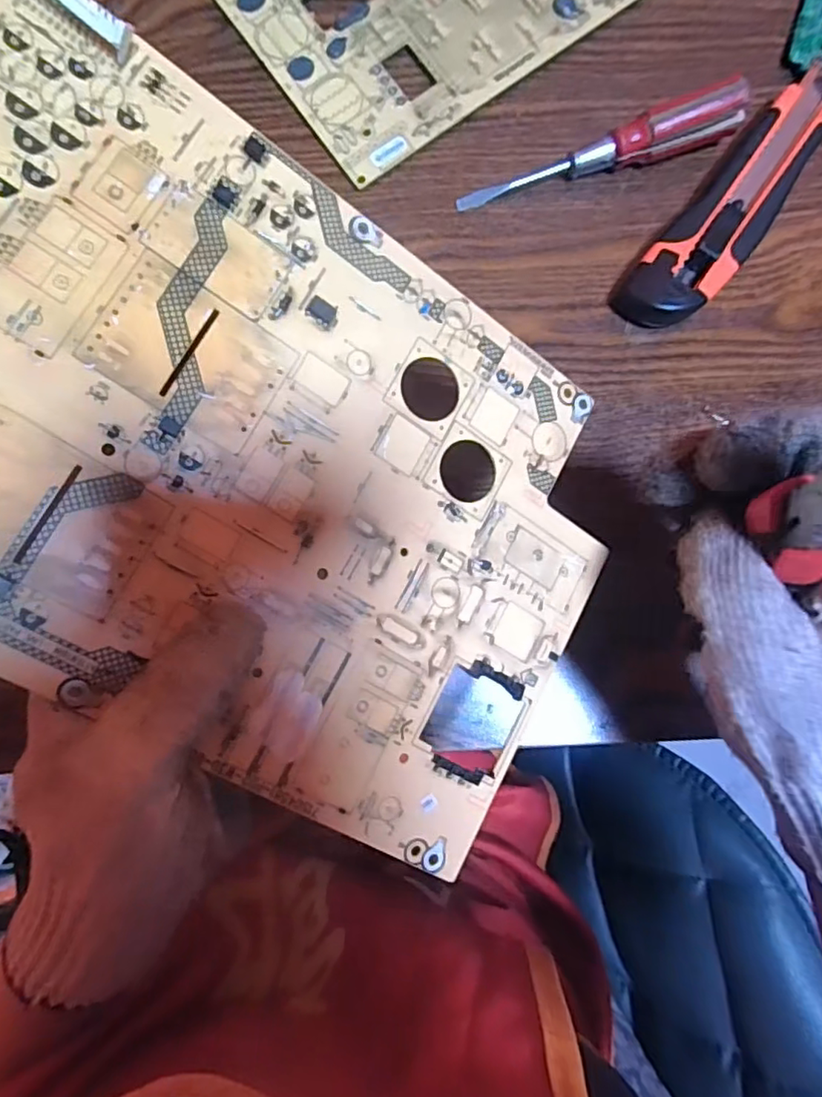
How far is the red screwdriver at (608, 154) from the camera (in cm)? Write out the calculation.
Opposite edges: (454, 206), (752, 101)
Actual size across the view ≈ 15.8 cm
Apparent size = sqrt((752 - 454)^2 + (206 - 101)^2) = 316 px
Focal length ≈ 580 px
Depth = focal length * actual size / apparent size = 580 * 15.8 / 316 = 29.0 cm
